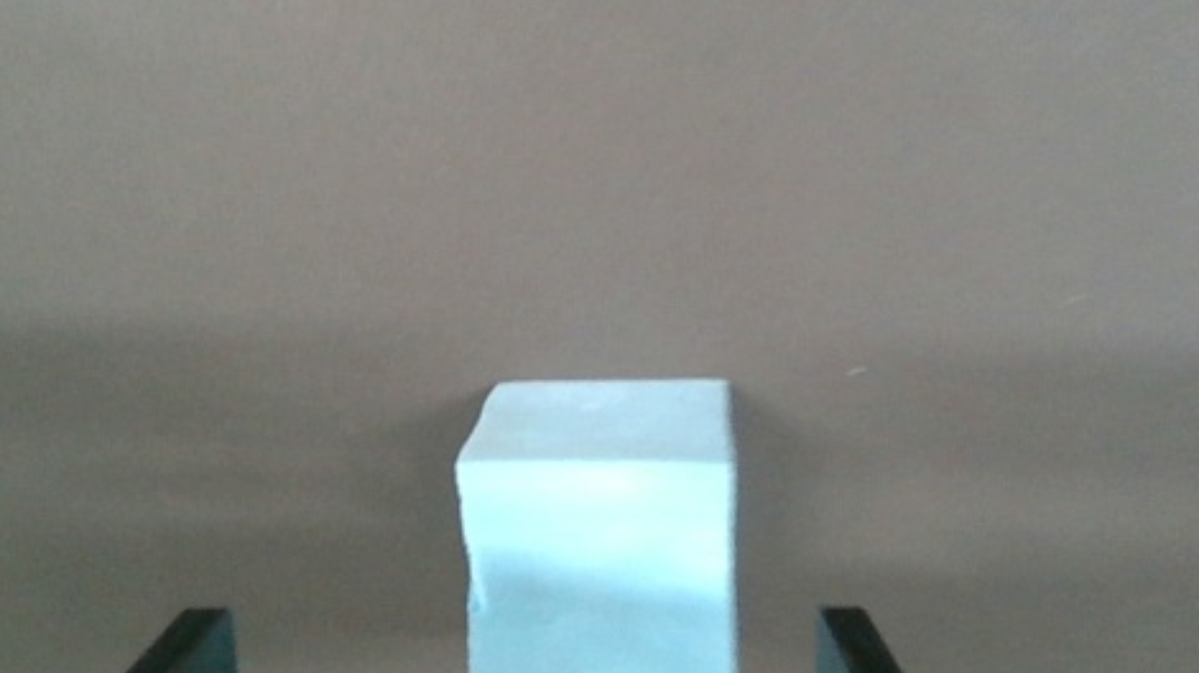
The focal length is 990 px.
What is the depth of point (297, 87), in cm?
25.9
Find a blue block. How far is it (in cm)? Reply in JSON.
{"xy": [595, 483], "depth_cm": 21.8}
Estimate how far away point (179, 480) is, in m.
0.28
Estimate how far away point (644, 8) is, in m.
0.25
